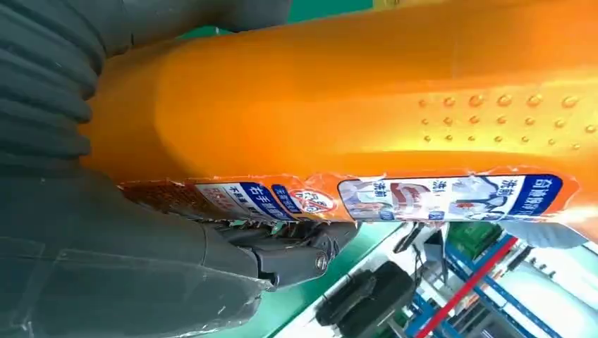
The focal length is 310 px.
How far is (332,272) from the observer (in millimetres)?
744

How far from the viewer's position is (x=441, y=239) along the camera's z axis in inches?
44.04
